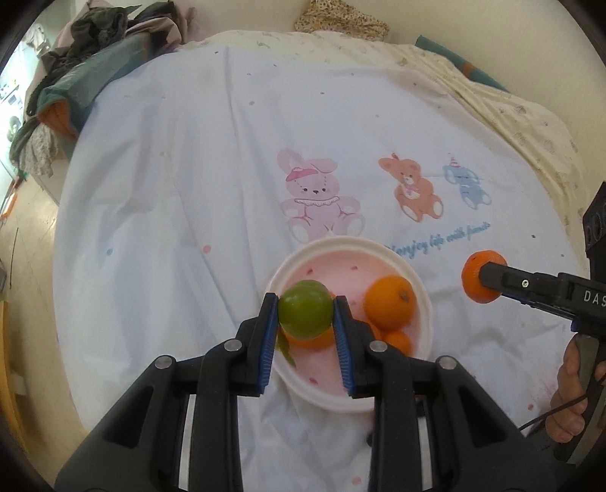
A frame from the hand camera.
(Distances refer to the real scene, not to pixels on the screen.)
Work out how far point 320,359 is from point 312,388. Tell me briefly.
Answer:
Best guess: 3.6 centimeters.
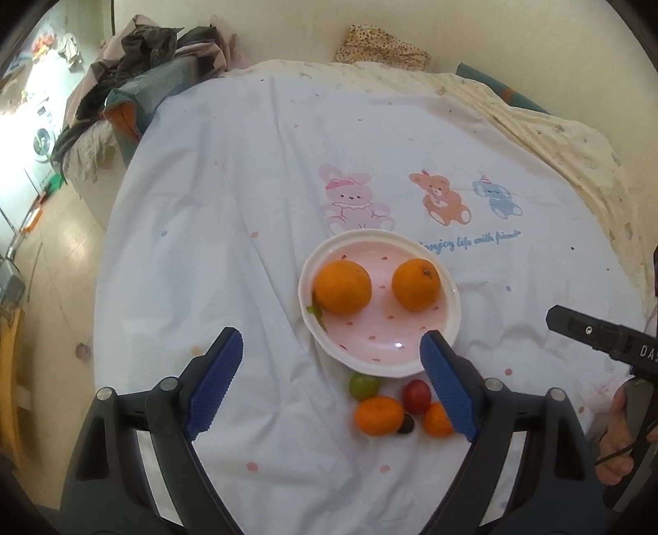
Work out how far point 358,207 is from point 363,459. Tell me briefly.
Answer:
Best guess: 34.5 centimeters.
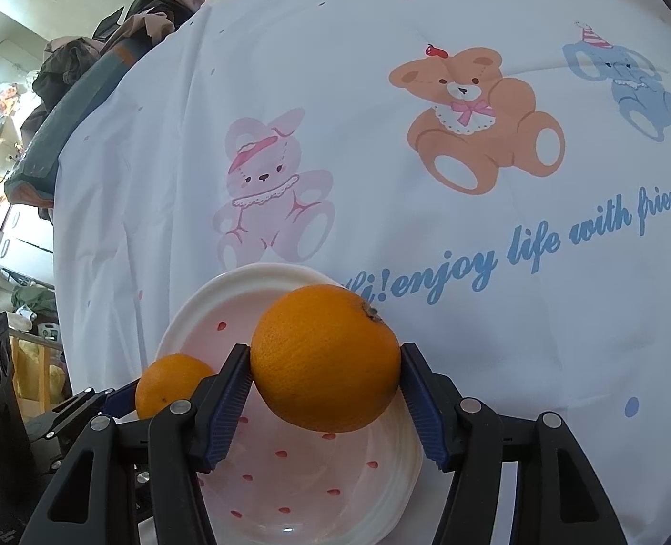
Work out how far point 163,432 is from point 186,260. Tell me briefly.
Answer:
Best guess: 19.9 centimeters.
